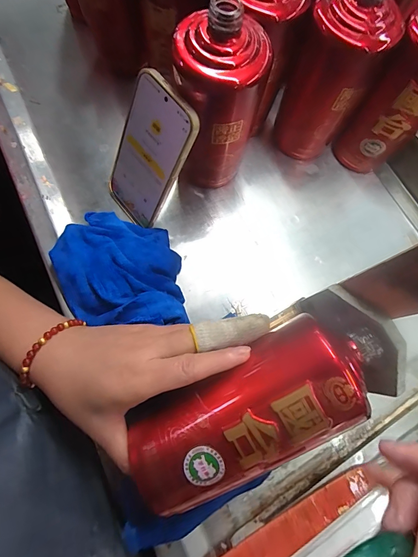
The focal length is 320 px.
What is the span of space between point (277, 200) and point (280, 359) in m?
0.220

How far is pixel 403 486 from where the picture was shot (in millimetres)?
178

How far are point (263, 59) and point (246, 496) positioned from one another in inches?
15.36

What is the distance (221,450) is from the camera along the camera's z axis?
0.228 meters

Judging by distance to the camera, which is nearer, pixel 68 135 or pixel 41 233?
pixel 41 233

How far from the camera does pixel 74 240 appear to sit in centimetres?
33.7

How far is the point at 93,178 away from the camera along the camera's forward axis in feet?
1.271

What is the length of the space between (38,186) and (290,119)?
311 mm

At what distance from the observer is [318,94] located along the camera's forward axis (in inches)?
12.20

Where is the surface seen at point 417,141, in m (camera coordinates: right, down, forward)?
(0.274, -0.181, 0.395)

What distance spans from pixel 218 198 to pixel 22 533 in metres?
0.335

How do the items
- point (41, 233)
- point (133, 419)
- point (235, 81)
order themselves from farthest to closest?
point (41, 233) → point (133, 419) → point (235, 81)

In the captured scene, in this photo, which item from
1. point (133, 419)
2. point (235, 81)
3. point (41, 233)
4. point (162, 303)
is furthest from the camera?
point (41, 233)

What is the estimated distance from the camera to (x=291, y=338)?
0.249m

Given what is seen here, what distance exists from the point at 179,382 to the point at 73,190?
0.889ft

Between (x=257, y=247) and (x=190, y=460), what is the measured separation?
0.235 meters

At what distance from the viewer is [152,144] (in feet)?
0.970

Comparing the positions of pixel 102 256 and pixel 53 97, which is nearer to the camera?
pixel 102 256

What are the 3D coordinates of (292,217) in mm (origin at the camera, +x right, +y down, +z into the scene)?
(105, -79, 392)

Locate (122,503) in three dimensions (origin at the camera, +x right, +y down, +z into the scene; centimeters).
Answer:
(-7.4, 19.2, 30.2)

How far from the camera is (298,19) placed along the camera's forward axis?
25.9 cm

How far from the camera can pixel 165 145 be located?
284mm

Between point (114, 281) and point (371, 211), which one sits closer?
point (114, 281)
